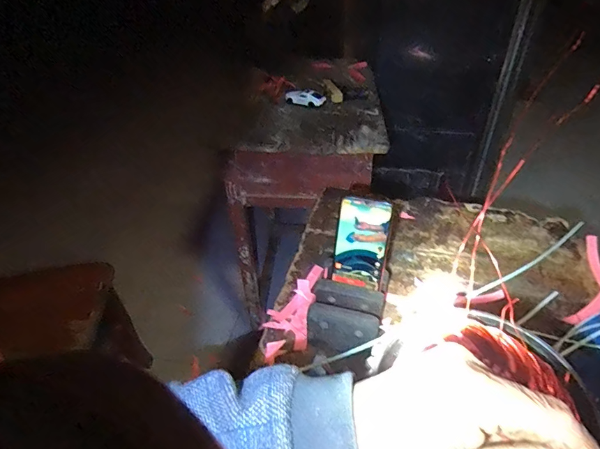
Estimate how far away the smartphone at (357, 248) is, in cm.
58.6
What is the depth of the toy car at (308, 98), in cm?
95.9
